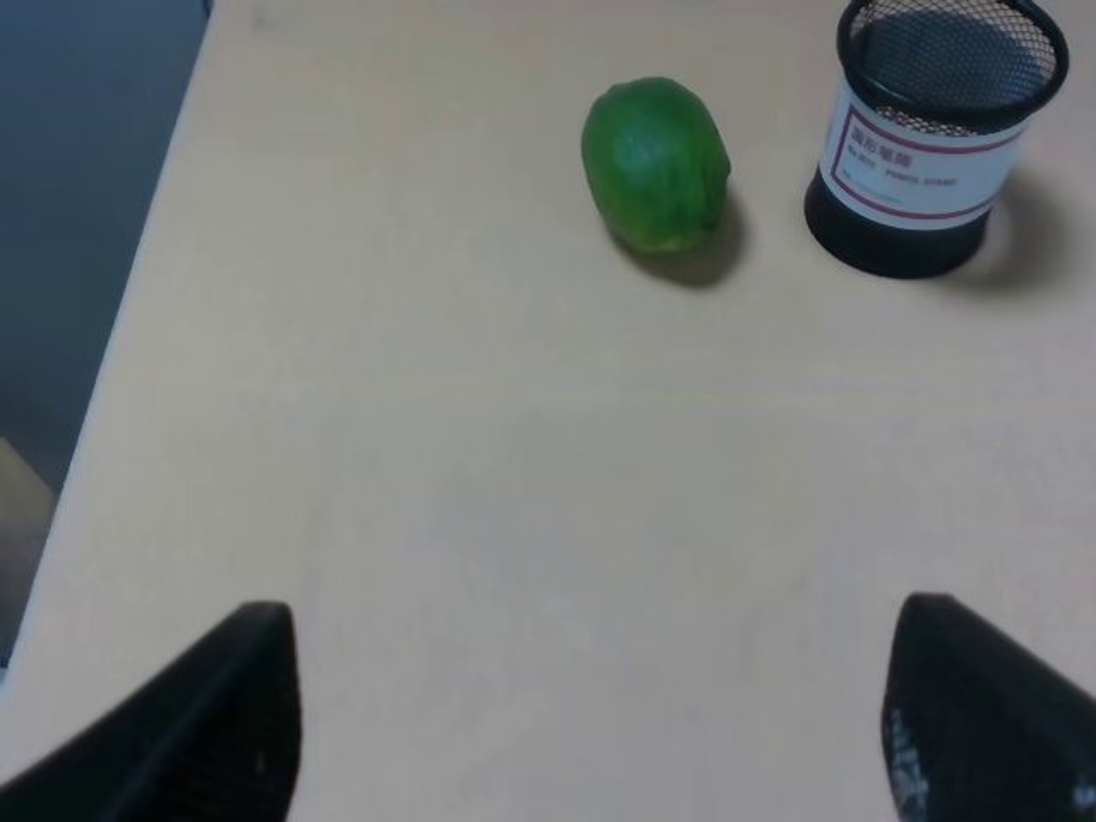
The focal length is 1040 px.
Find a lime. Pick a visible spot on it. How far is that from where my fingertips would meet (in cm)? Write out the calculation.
Where the fingertips would meet: pixel (585, 670), depth ≈ 12.4 cm
Lime: pixel (656, 163), depth ≈ 40.6 cm
Forward = object depth - fingertip depth = 40.6 - 12.4 = 28.2 cm
Right of the fingertips ≈ 3.5 cm
Down from the fingertips ≈ -12.9 cm
Distance = sqrt(forward^2 + right^2 + down^2) = sqrt(28.2^2 + 3.5^2 + (-12.9)^2) = 31.2 cm
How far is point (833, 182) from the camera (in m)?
0.44
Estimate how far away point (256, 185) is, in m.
0.51
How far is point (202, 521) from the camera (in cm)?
39.8
